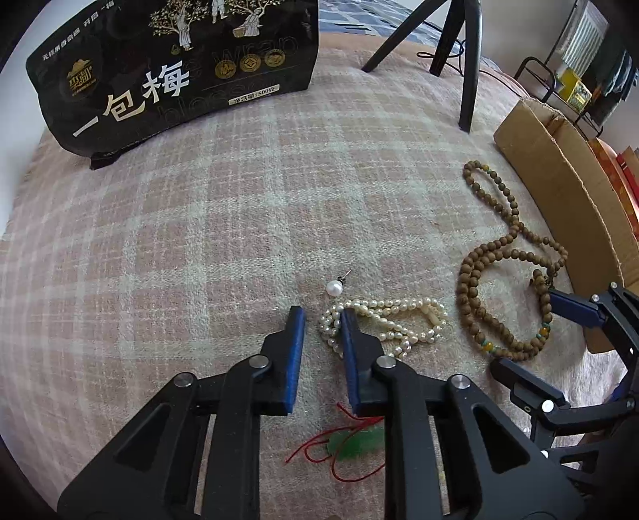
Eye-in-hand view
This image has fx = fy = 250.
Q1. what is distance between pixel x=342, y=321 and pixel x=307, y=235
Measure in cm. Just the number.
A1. 5.1

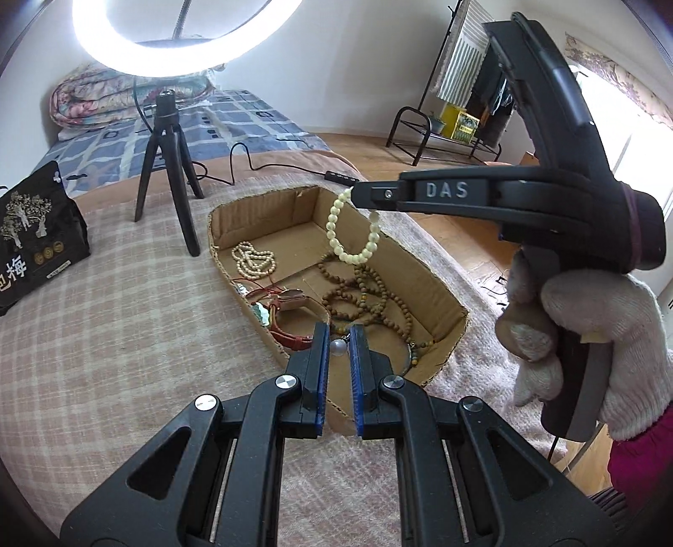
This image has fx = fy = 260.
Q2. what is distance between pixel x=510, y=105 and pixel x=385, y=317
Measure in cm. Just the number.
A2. 245.5

